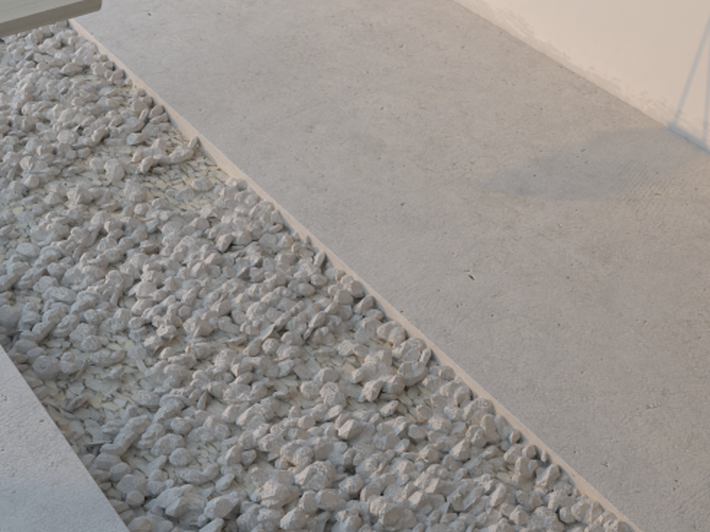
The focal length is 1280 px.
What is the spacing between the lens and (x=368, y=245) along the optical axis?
314cm

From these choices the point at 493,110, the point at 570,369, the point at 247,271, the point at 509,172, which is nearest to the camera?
the point at 570,369

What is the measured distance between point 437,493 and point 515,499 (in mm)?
155

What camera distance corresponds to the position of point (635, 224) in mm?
3213

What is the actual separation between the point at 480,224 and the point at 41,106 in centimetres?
139

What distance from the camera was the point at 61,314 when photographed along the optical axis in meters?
2.93

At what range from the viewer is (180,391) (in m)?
2.73

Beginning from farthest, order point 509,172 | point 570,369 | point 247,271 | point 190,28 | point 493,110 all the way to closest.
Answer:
point 190,28
point 493,110
point 509,172
point 247,271
point 570,369

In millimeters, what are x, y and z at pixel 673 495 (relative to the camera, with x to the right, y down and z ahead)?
(611, 443, 2480)

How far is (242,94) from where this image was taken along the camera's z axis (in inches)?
147

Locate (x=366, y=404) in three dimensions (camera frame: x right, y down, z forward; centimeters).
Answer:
(2, 30, 275)

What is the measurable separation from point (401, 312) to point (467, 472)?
1.55 ft

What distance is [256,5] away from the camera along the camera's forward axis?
13.8 ft

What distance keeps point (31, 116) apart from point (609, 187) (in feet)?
5.35

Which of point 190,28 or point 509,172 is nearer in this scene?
point 509,172

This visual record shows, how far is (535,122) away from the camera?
3.61 metres

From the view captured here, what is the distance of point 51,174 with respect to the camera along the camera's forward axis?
3.45 meters

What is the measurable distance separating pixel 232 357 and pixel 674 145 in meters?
1.42

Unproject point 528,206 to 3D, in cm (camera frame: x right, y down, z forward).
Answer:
(44, -15, 328)

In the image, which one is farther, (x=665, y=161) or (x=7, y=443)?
(x=665, y=161)

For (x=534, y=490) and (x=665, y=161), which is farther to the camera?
(x=665, y=161)

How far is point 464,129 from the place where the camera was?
3.58 m

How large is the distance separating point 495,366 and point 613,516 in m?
0.46
